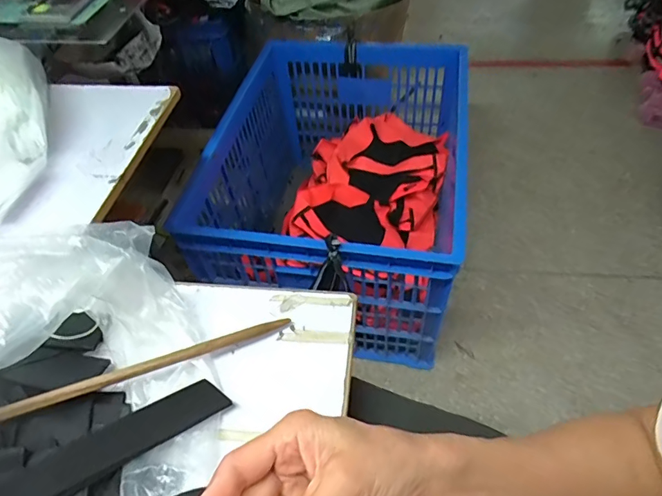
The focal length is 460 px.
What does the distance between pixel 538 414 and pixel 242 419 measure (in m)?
0.98

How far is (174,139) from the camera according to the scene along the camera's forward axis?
1640 mm

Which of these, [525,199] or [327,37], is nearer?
[327,37]

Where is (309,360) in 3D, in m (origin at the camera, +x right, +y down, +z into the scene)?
(-0.022, 0.114, 0.463)

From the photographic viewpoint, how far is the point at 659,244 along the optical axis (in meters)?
1.44

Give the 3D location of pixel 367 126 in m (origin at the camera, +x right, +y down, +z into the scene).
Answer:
(0.112, -0.379, 1.426)

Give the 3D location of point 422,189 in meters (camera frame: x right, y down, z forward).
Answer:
(0.271, -0.174, 1.344)

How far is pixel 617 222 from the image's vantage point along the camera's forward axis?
5.018 feet

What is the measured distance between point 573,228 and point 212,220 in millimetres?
1192

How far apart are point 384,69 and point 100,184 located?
1.03m

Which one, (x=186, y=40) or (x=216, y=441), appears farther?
(x=186, y=40)

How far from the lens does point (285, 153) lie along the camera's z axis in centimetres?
159.3

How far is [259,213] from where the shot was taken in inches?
56.26

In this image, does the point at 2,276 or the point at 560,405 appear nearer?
the point at 2,276

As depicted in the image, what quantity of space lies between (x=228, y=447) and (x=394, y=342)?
0.83 metres

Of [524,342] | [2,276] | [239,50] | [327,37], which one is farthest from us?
[239,50]

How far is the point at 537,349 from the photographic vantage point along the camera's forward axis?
4.092ft

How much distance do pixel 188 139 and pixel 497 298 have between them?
46.97 inches

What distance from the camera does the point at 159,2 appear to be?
53.74 inches

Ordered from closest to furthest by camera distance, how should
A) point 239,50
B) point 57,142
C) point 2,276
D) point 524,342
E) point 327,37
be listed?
point 2,276
point 57,142
point 524,342
point 327,37
point 239,50

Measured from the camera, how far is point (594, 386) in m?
1.18

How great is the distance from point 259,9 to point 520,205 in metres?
1.09

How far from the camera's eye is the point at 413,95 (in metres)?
1.46
